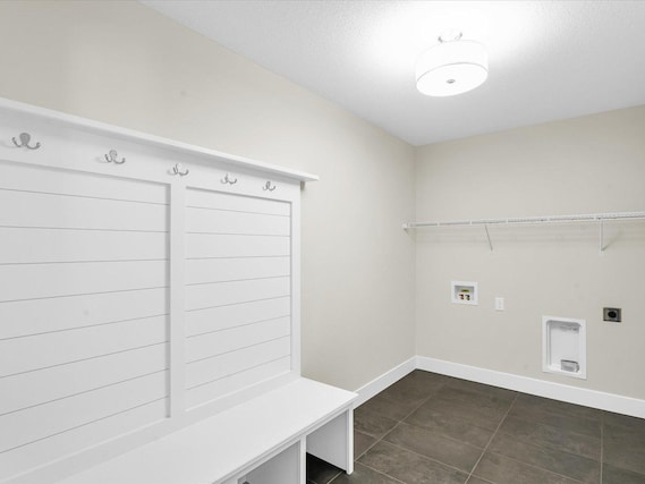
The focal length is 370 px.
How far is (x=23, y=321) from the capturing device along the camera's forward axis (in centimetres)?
134

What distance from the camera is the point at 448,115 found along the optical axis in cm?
297

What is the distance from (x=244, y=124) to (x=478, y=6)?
51.7 inches

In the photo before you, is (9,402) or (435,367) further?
(435,367)

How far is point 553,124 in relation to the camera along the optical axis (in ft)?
10.1

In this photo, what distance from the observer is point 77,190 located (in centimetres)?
145

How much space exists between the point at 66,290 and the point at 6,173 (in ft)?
1.48

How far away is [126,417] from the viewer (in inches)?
62.1

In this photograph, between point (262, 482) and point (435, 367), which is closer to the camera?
point (262, 482)

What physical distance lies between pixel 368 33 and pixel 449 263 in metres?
2.41

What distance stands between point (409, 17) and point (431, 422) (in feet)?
8.46

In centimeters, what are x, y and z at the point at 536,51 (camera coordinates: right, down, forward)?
(117, -104, 198)

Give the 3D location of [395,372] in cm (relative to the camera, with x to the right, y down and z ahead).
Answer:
(68, 122, 344)

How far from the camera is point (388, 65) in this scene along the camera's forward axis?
2175mm

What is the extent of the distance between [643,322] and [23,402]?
12.2 ft

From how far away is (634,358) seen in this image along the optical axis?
107 inches

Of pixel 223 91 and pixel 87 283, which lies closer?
pixel 87 283

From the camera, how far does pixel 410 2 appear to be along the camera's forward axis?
1.62 m

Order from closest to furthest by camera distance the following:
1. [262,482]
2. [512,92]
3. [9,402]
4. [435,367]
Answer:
[9,402], [262,482], [512,92], [435,367]

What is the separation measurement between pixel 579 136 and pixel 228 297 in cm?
301

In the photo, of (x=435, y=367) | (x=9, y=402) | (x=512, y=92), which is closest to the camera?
(x=9, y=402)

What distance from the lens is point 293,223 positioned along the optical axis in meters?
2.35

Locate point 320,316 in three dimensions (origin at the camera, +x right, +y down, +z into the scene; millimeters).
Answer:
(-13, 530, 2615)
